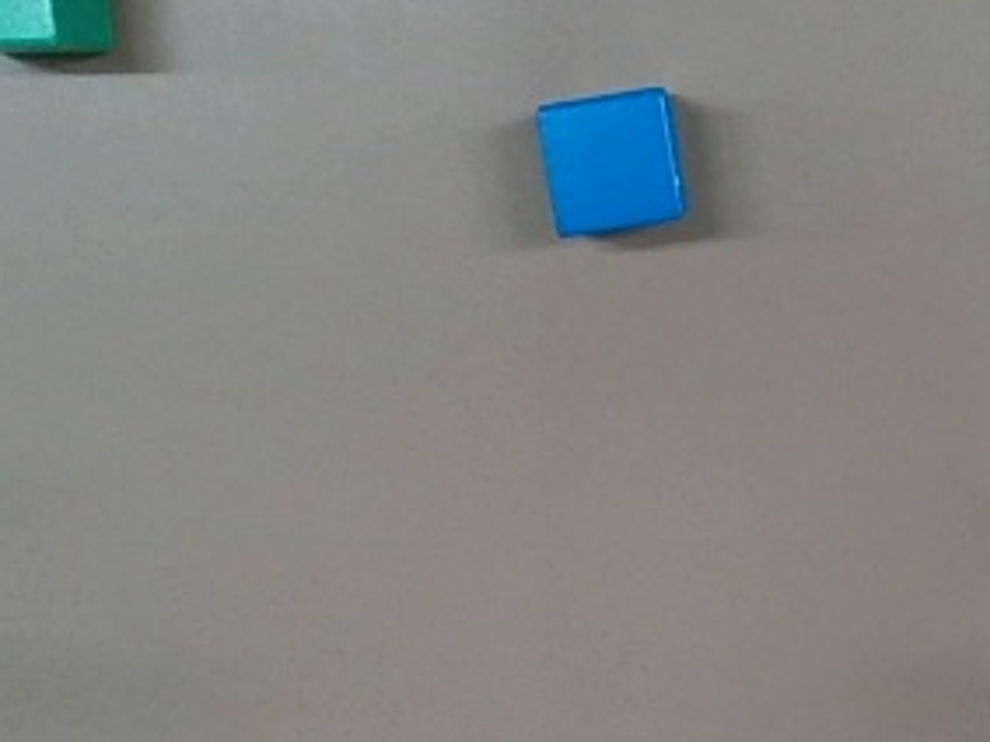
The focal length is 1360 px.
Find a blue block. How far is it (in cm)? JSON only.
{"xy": [610, 148], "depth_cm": 50.1}
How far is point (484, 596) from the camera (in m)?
0.61
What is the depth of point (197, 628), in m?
0.62
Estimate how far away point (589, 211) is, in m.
0.51
